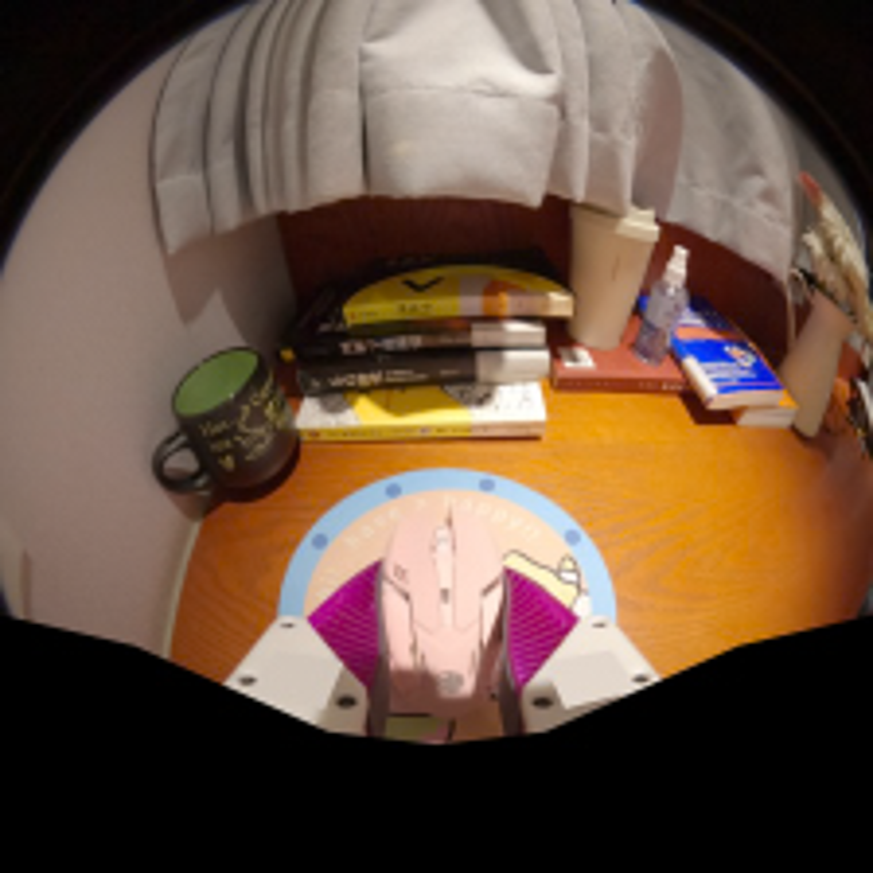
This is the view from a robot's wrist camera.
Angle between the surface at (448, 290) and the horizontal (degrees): 2
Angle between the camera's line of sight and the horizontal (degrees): 48
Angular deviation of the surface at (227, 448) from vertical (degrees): 7
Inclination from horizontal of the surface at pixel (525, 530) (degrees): 1
